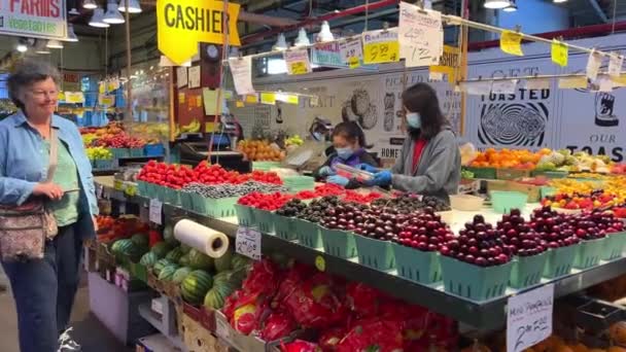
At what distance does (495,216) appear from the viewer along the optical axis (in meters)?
2.76

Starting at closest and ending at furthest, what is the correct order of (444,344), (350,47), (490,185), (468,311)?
(468,311)
(444,344)
(350,47)
(490,185)

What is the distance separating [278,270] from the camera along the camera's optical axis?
8.54 feet

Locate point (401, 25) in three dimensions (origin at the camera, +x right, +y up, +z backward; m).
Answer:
(0.48, 0.81, -2.87)

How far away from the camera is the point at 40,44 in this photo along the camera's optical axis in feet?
43.9

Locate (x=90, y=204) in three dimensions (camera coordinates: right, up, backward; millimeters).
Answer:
(-1257, -160, -2998)

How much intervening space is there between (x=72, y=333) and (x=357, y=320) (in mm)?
2954

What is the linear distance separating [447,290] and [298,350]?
90cm

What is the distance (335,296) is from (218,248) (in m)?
0.60

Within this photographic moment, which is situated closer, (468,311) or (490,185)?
(468,311)

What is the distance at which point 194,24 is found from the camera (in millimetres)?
4387

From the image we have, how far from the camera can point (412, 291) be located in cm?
160

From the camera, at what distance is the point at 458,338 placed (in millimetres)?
2123

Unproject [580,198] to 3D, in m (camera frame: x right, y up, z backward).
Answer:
(1.51, -0.12, -3.00)

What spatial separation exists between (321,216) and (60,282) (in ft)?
6.13

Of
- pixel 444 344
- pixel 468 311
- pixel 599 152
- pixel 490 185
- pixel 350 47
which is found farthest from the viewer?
pixel 599 152

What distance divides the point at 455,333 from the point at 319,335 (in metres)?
0.57

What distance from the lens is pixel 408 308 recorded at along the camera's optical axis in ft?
6.88

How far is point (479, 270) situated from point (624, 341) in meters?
1.16

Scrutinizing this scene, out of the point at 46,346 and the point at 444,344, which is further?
the point at 46,346

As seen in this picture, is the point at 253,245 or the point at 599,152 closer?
the point at 253,245

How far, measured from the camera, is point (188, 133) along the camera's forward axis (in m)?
4.97

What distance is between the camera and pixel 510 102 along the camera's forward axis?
7.81m
